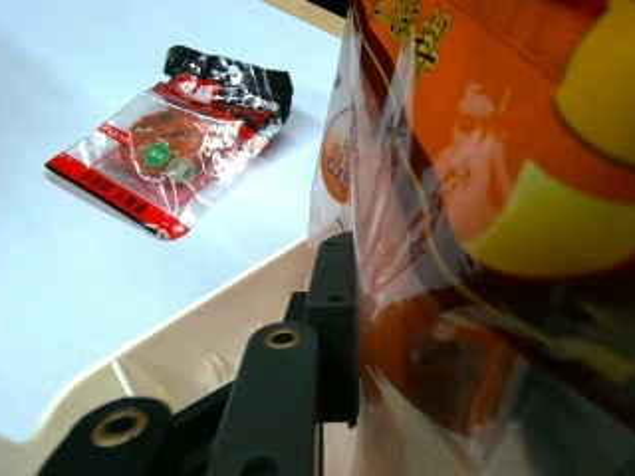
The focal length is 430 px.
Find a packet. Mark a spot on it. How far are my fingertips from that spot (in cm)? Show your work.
Where the fingertips would meet: at (400, 263), depth ≈ 11.2 cm
Packet: at (157, 163), depth ≈ 27.5 cm
Ahead = object depth - fingertip depth = 27.5 - 11.2 = 16.3 cm
Right of the fingertips ≈ -14.2 cm
Down from the fingertips ≈ -5.4 cm
Straight-line distance = √(ahead² + right² + down²) = √(16.3² + (-14.2)² + (-5.4)²) = 22.3 cm
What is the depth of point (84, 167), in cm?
28.1
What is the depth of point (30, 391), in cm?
19.6
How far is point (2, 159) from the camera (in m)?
0.29
